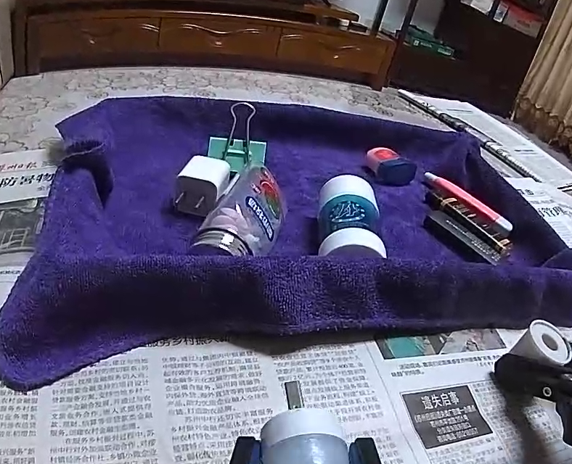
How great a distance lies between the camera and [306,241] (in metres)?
0.267

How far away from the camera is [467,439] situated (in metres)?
0.176

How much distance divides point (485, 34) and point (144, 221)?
2.769 meters

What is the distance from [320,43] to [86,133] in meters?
2.033

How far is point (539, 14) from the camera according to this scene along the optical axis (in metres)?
2.268

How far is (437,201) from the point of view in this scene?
1.113ft

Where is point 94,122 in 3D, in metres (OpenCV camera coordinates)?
(-0.132, -0.082, 0.288)

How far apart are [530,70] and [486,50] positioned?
40.7cm

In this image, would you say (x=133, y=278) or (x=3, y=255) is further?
(x=3, y=255)

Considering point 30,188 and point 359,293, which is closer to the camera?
point 359,293

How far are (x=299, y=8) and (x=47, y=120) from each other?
6.232ft

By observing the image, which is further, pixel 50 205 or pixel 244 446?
pixel 50 205

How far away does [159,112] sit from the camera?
336 millimetres

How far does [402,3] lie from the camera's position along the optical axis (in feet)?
7.787

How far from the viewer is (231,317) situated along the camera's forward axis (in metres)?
0.192

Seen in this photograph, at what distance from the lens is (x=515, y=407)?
198 millimetres

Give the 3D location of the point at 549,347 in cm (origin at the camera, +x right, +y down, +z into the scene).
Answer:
(14.3, 5.6, 20.5)

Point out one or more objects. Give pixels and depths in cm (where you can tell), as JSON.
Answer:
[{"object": "white charger", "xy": [201, 185], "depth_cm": 25.7}, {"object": "clear bottle", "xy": [240, 211]}, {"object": "purple towel", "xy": [295, 283], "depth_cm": 19.3}, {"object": "newspaper", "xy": [94, 412], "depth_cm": 15.4}]
